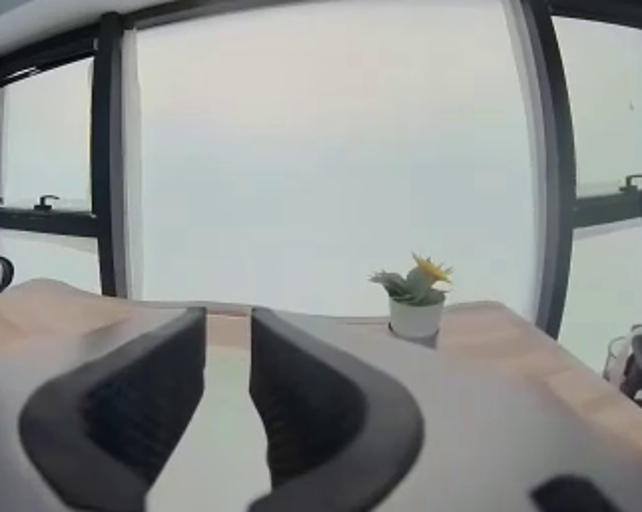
pixel [24, 132] range from camera: 91.3 centimetres
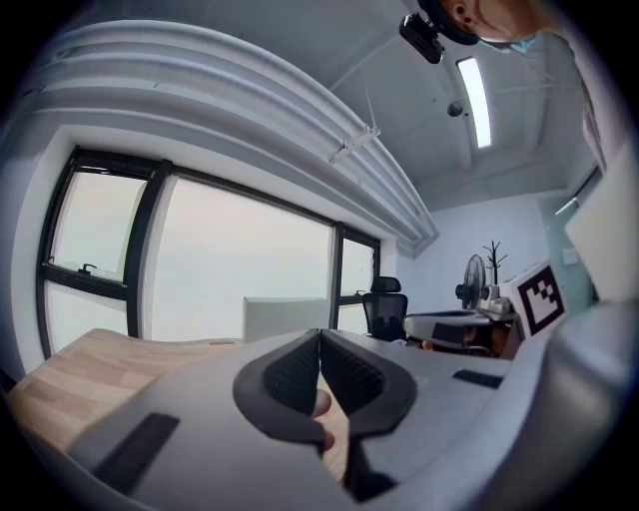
pixel [443, 262] range from camera: 224.6 centimetres
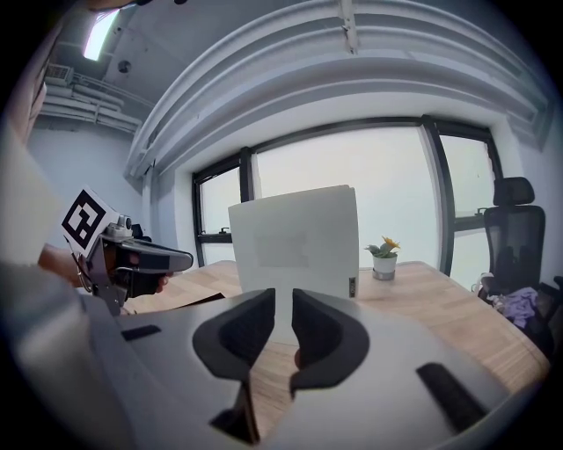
pixel [173, 240] range from camera: 139.6 centimetres
